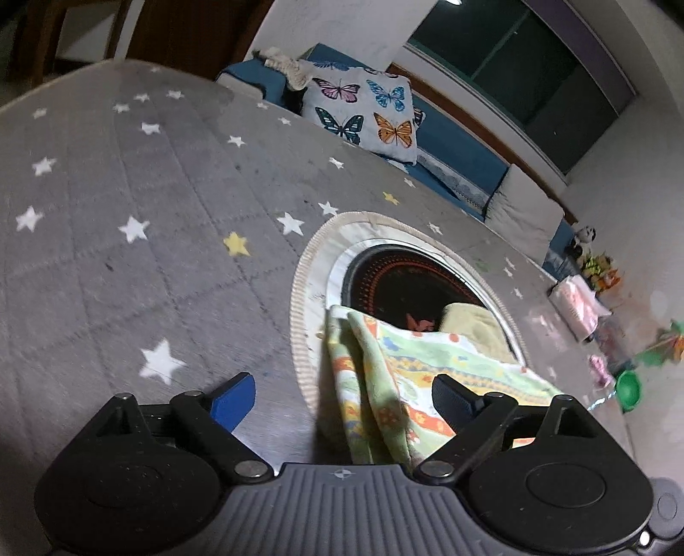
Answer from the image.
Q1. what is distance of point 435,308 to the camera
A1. 31.1 centimetres

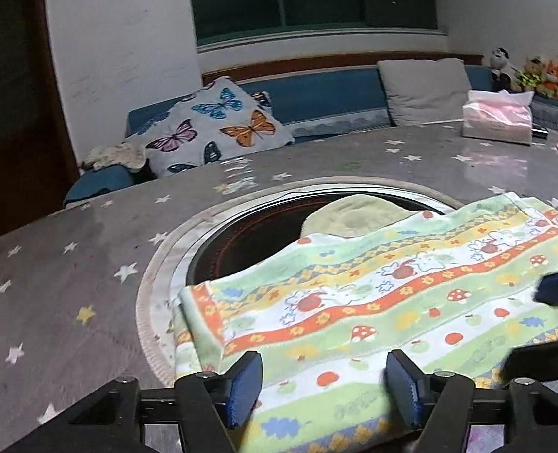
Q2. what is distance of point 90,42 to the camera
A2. 158.0 centimetres

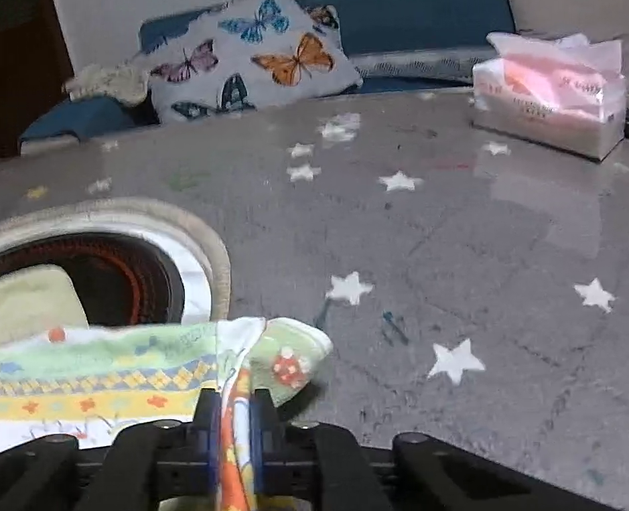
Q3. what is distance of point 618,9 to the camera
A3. 145.3 centimetres

